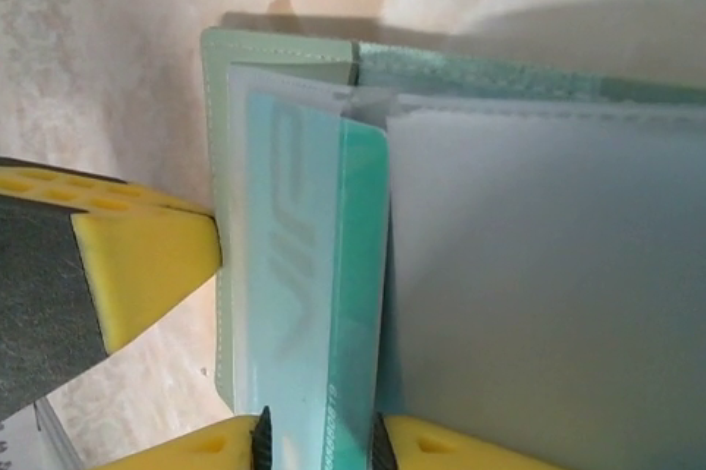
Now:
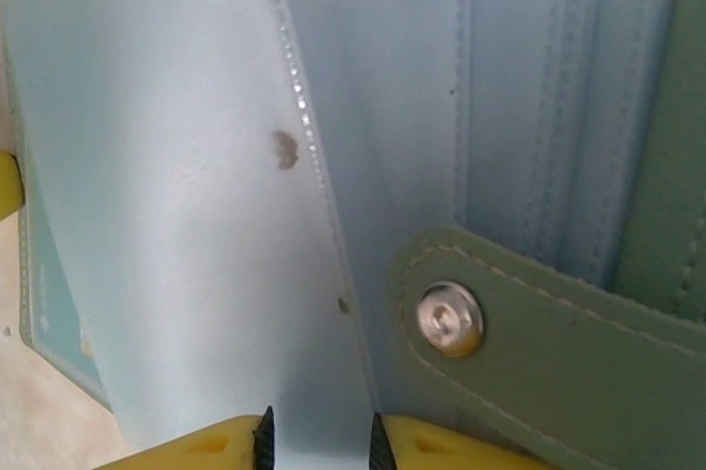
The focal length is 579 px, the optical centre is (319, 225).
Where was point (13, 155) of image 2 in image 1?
[213, 218]
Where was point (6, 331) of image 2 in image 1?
[203, 371]
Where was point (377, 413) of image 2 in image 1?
on the gripper
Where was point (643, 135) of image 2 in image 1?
out of view
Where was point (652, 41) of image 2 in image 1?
out of view
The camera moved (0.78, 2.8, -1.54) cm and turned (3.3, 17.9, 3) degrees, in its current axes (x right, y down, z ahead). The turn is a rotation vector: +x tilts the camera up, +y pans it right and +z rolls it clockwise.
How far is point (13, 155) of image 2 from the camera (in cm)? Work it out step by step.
Same point in image 1: (213, 218)
Lens distortion: small
Corrected for the turn = (213, 218) rotated by (-3.3, -17.9, -3) degrees = (8, 264)
Parallax in y = 264 - 155 = 109 px
Pixels from centre = 264 - 225 = 39 px
Depth = (focal length * move down - pixels from centre * move ahead) / parallax = (579 * 2.8 - 39 * (-1.54)) / 109 = (1621.2 - (-60.06)) / 109 = 1681.26 / 109 = 15.4 cm
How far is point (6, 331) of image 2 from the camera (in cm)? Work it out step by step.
Same point in image 1: (203, 371)
Lens distortion: small
Corrected for the turn = (203, 371) rotated by (-3.3, -17.9, -3) degrees = (1, 440)
Parallax in y = 440 - 331 = 109 px
Pixels from centre = 440 - 225 = 215 px
Depth = (focal length * move down - pixels from centre * move ahead) / parallax = (579 * 2.8 - 215 * (-1.54)) / 109 = (1621.2 - (-331.1)) / 109 = 1952.3 / 109 = 17.9 cm
